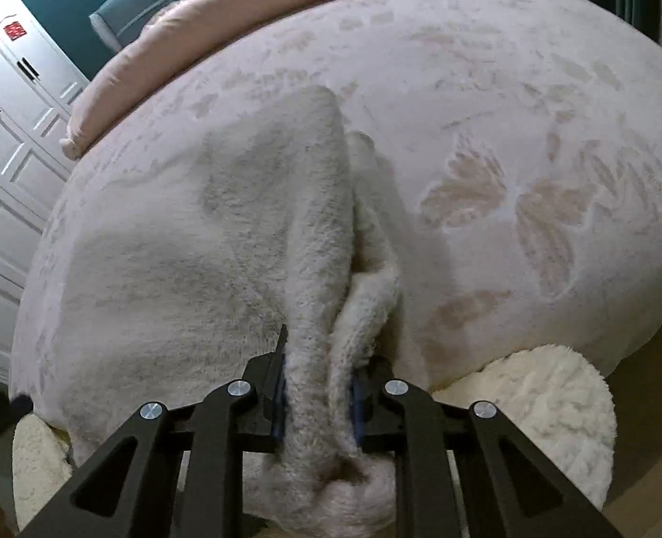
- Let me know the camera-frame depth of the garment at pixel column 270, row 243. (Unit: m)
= 0.140
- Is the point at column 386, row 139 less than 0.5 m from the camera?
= yes
